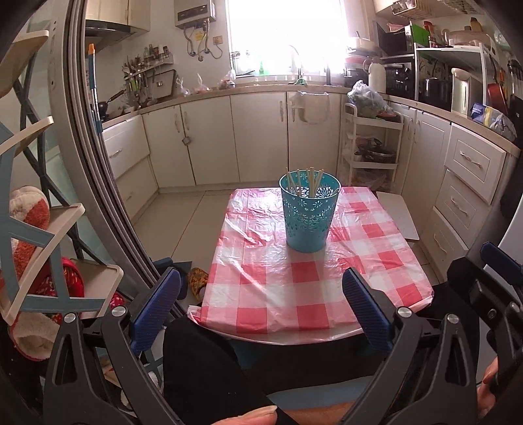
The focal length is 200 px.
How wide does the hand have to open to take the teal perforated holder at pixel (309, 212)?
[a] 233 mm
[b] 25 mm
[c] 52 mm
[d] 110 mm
[d]
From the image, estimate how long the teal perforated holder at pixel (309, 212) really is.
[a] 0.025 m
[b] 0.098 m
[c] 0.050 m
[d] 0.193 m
[d]
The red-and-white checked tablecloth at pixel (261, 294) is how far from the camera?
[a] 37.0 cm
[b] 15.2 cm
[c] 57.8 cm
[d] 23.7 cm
[a]
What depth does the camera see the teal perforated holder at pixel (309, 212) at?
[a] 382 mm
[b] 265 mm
[a]
